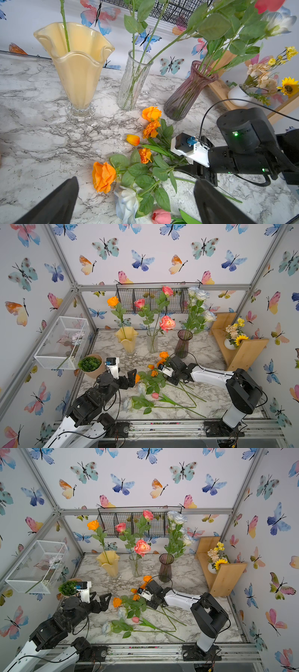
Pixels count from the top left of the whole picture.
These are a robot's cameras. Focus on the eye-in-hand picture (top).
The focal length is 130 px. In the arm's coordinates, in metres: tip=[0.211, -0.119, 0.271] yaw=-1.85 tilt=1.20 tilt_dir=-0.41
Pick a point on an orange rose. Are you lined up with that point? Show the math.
Orange rose: at (103, 179)
Going straight down, the gripper lands at: (100, 215)
Error right in the image ≈ -0.008 m (measured in the arm's xy plane; from this camera angle, the point appears right of the landing spot)
Error up in the image ≈ 0.059 m
Image right, in the arm's axes = (cos(yaw), sin(yaw)) = (cos(-1.85), sin(-1.85)) = (-0.276, -0.961)
Image up, in the arm's axes = (-sin(yaw), cos(yaw)) = (0.961, -0.276)
Move = error right × image right + error up × image up = -0.008 × (-0.276, -0.961) + 0.059 × (0.961, -0.276) = (0.059, -0.009) m
Goal = tip + move = (0.211, -0.119) + (0.059, -0.009) = (0.270, -0.128) m
Length of the move = √(0.059² + (-0.009)²) = 0.060 m
Lined up (within 0.02 m)? 0.060 ≥ 0.02, so no
